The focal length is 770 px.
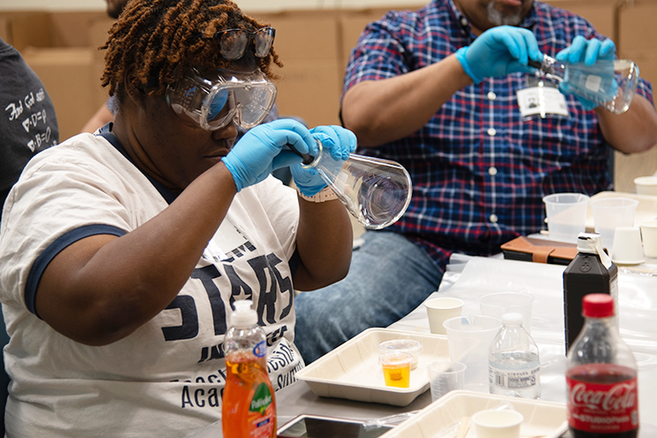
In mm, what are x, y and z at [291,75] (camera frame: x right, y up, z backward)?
(-247, 958, -5117)

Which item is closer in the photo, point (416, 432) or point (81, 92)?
point (416, 432)

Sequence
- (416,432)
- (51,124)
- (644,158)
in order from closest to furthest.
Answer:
1. (416,432)
2. (51,124)
3. (644,158)

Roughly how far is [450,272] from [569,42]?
3.55ft

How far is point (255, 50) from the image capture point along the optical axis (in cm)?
130

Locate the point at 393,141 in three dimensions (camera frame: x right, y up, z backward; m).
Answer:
(0.20, 0.24, -2.33)

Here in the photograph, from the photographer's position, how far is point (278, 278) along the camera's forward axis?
1392 millimetres

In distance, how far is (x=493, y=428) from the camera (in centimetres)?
83

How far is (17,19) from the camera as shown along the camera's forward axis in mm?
5258

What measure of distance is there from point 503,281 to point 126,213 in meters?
0.75

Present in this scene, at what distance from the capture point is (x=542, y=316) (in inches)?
53.6

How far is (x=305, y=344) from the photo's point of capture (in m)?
1.93

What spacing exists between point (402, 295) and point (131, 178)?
1.01 meters

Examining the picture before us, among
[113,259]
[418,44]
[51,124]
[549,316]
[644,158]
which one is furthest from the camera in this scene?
[644,158]

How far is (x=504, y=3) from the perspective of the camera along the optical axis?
2.34 m

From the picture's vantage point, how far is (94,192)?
3.87 feet

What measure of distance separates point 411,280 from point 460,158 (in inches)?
15.7

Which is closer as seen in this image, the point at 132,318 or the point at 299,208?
the point at 132,318

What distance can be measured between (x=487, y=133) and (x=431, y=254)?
15.6 inches

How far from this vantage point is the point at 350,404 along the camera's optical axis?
1.07 m

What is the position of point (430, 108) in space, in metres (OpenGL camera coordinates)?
(0.29, 0.31, -2.15)

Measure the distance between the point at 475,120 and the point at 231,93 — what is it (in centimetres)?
118

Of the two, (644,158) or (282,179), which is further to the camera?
(644,158)
